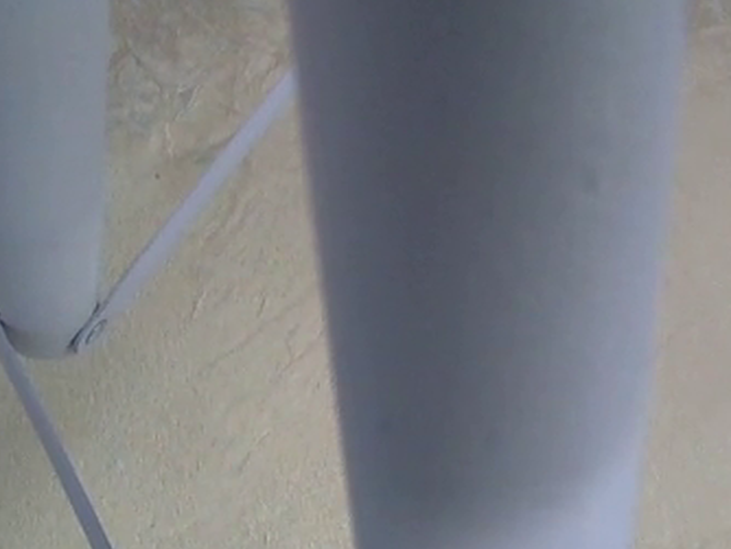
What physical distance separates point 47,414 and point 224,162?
8.3 cm

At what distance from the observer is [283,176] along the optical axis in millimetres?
257

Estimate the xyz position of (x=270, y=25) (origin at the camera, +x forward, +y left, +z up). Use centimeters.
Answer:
(27.8, 2.9, 7.9)

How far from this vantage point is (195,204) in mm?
241

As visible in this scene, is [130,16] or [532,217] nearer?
[532,217]

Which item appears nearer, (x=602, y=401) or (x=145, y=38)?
(x=602, y=401)

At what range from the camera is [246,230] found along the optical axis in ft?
0.808

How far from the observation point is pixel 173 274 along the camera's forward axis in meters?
0.236

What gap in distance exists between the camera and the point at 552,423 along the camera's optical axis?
0.050 meters

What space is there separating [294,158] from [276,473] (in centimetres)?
9.4

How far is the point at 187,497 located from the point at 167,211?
0.078m

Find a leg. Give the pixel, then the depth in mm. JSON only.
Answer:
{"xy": [480, 318], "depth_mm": 47}

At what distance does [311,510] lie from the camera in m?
0.219

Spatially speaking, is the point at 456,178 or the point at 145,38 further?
the point at 145,38

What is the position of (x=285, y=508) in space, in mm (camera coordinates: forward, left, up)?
(217, 20, -59)

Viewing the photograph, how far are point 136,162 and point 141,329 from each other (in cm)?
4.9

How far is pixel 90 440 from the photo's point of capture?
212mm

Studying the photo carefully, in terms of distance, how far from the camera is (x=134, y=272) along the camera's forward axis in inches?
9.10
